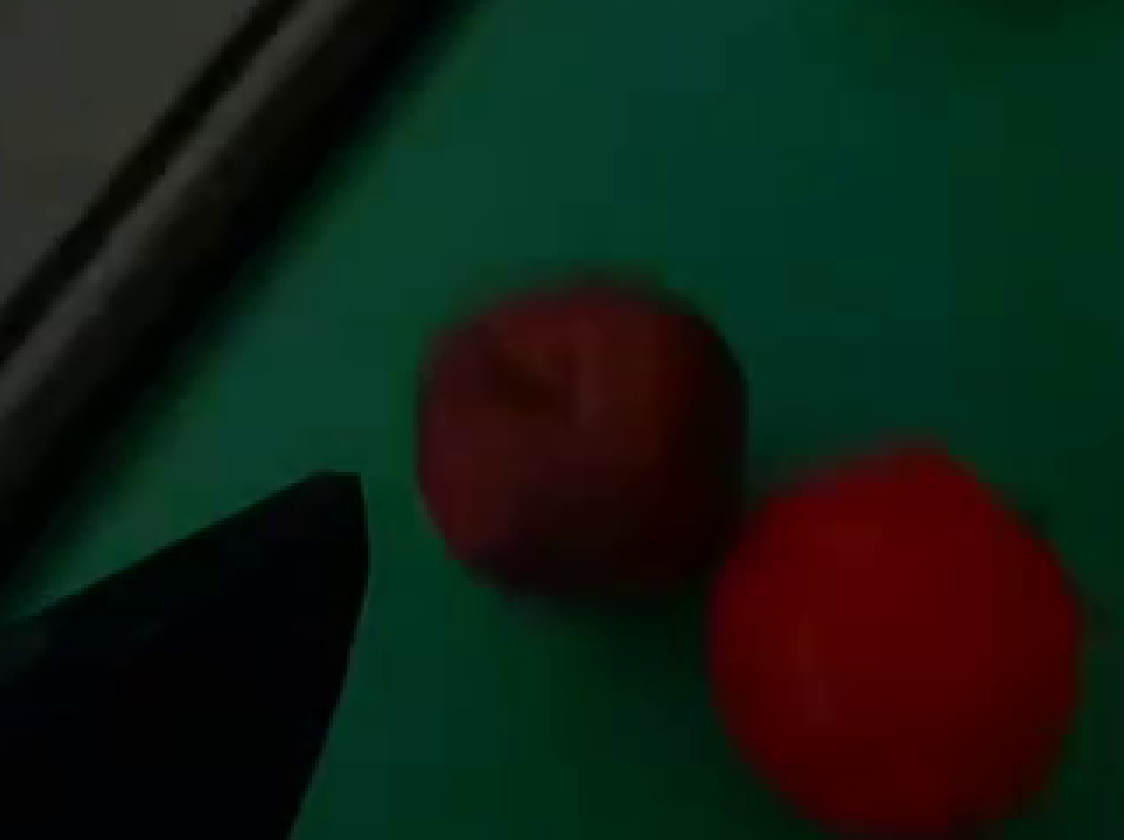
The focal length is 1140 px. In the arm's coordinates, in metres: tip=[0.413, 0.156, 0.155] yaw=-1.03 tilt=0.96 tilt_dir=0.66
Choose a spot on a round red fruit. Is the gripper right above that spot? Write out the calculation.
Round red fruit: at (898, 642)
Where the gripper would land: (839, 774)
Gap right in the picture ≈ 0.011 m
Gap up in the picture ≈ 0.017 m
Picture right, in the arm's axes = (cos(yaw), sin(yaw)) = (cos(-1.03), sin(-1.03)) = (0.515, -0.857)
Picture up, in the arm's axes = (-sin(yaw), cos(yaw)) = (0.857, 0.515)
Move = gap right × picture right + gap up × picture up = 0.011 × (0.515, -0.857) + 0.017 × (0.857, 0.515) = (0.020, -0.001) m
New position = tip + move = (0.413, 0.156) + (0.020, -0.001) = (0.433, 0.155) m
Length of the move = √(0.020² + (-0.001)²) = 0.02002 m
Lined up (within 0.02 m)? 0.02002 ≥ 0.02, so no
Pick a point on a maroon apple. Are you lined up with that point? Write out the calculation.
Maroon apple: at (583, 432)
Where the gripper would land: (839, 774)
Gap right in the picture ≈ -0.040 m
Gap up in the picture ≈ 0.053 m
Picture right, in the arm's axes = (cos(yaw), sin(yaw)) = (cos(-1.03), sin(-1.03)) = (0.515, -0.857)
Picture up, in the arm's axes = (-sin(yaw), cos(yaw)) = (0.857, 0.515)
Move = gap right × picture right + gap up × picture up = -0.040 × (0.515, -0.857) + 0.053 × (0.857, 0.515) = (0.025, 0.062) m
New position = tip + move = (0.413, 0.156) + (0.025, 0.062) = (0.438, 0.218) m
Length of the move = √(0.025² + 0.062²) = 0.067 m
Lined up (within 0.02 m)? 0.067 ≥ 0.02, so no
